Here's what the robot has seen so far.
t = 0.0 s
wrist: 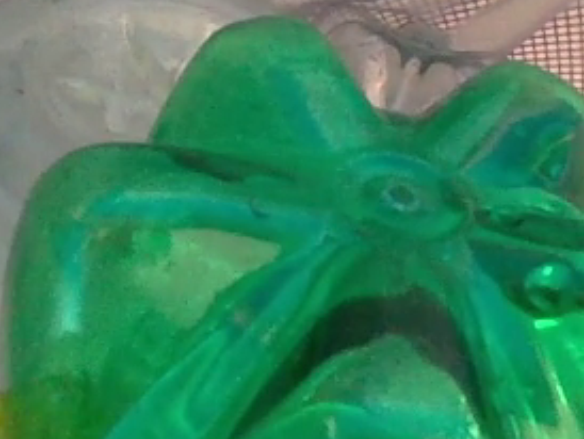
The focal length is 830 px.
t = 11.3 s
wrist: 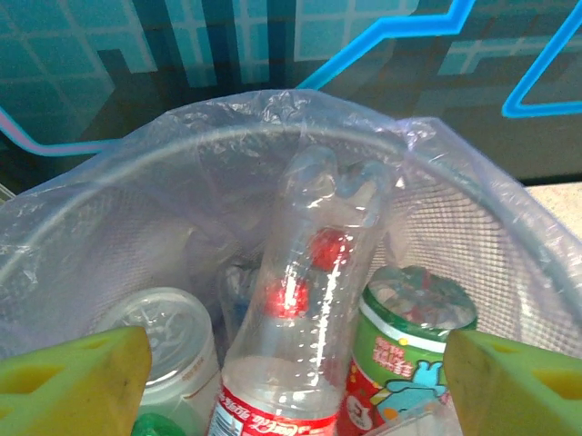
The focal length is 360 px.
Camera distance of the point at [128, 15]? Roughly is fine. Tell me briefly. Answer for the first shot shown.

Roughly 0.13 meters.

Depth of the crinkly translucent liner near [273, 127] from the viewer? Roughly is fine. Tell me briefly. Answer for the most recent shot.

I'd estimate 0.18 meters.

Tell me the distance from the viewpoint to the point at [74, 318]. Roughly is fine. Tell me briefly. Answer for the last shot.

0.19 meters, roughly.

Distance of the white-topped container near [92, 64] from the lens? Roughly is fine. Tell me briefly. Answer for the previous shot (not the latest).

0.12 meters, roughly.

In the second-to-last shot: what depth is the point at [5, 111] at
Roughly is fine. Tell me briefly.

0.12 meters from the camera.

